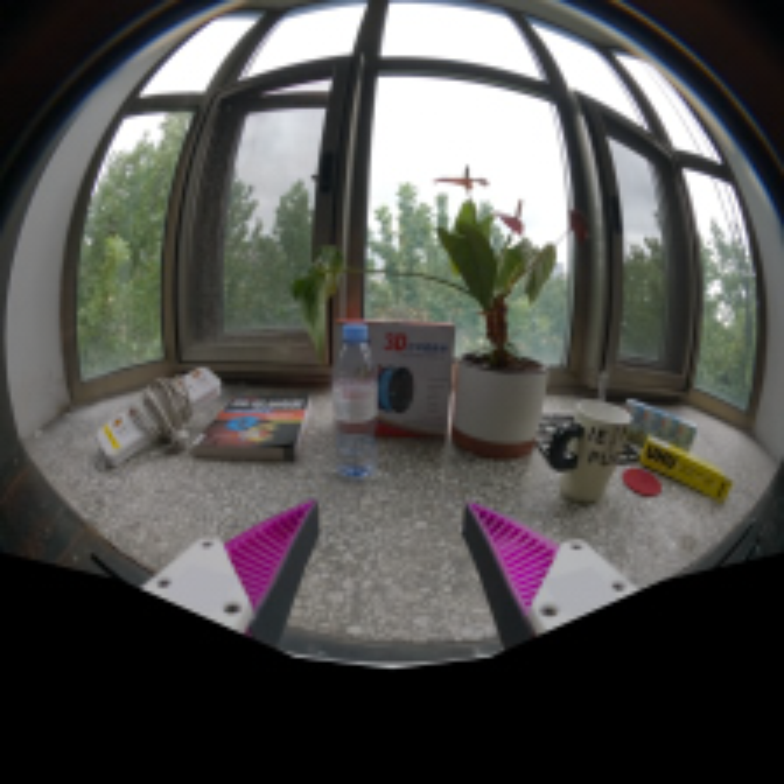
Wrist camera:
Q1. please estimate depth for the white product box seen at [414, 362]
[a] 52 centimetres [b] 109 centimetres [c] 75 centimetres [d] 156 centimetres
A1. a

